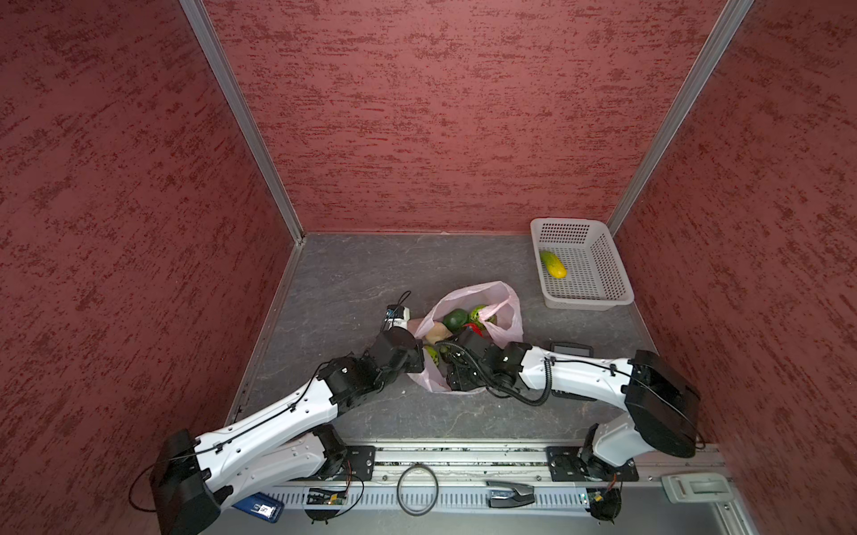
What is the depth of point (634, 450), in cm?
56.7
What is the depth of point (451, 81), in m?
0.842
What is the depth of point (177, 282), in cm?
69.6
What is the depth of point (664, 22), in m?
0.755
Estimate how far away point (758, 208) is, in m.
0.687
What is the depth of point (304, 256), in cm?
118.5
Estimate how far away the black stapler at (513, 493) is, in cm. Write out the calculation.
Physical size ≈ 9.6 cm
Edge pixels: (491, 493), (535, 493)
Apparent size = 535 - 491 = 44 px
Focal length ≈ 320 px
Distance from the camera = focal length · physical size / apparent size = 320 · 9.6 / 44 = 69.8 cm
